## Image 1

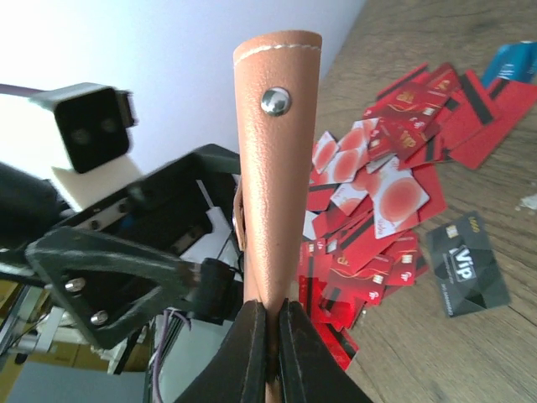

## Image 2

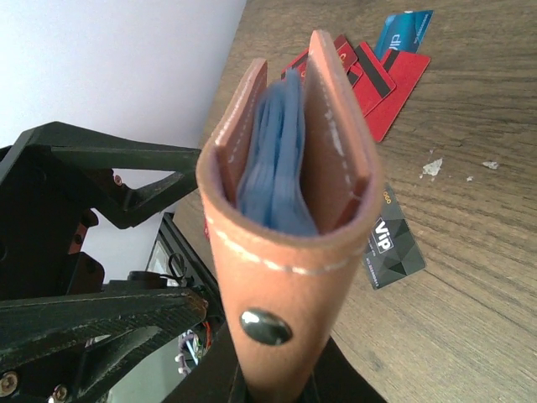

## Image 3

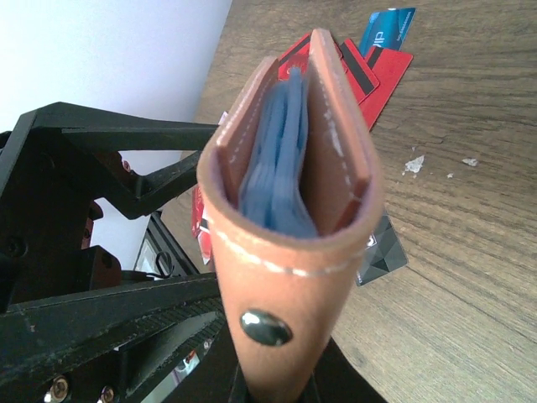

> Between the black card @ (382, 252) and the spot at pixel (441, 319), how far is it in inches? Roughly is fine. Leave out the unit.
3
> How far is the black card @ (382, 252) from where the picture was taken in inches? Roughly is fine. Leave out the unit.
11
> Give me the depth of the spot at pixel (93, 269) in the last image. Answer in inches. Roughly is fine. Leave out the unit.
6
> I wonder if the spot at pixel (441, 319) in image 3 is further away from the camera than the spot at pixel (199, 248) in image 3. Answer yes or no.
No.
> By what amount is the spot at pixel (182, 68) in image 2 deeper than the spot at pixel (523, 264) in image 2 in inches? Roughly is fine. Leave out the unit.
18
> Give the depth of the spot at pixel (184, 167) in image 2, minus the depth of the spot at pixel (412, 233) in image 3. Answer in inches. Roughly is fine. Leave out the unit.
-4
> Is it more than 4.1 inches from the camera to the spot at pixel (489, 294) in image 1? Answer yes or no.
Yes.
